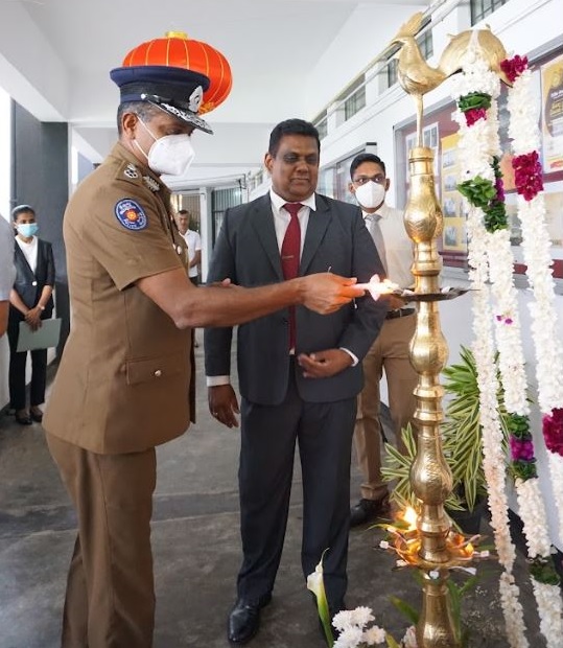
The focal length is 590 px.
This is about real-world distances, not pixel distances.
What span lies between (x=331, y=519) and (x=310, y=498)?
10 centimetres

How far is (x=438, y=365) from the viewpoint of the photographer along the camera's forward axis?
3.56 feet

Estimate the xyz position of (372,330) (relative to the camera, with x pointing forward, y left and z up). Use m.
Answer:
(1.88, -0.29, -0.02)

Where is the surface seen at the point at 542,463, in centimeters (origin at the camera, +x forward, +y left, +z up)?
(240, -107, -57)

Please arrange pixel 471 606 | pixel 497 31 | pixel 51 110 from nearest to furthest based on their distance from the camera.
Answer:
pixel 471 606 → pixel 497 31 → pixel 51 110

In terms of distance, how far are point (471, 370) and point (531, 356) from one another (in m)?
0.27

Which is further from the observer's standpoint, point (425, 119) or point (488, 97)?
point (425, 119)

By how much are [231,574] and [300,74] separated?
18.5 feet

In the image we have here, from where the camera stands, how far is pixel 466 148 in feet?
4.17

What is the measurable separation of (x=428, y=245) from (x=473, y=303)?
391 millimetres

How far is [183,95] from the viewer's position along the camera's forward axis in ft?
4.95

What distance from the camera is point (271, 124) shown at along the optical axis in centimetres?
766

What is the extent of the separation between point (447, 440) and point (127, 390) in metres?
1.66

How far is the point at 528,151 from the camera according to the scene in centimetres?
132

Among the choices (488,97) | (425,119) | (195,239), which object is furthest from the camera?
(195,239)

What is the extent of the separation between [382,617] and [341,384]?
88 centimetres

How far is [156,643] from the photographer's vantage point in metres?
1.97

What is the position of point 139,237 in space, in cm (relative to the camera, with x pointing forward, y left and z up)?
(133, 32, 19)

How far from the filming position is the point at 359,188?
2.86 metres

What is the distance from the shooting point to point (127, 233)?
132 cm

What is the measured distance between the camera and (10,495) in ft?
10.6

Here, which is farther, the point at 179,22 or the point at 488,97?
the point at 179,22

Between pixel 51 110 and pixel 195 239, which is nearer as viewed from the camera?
pixel 51 110
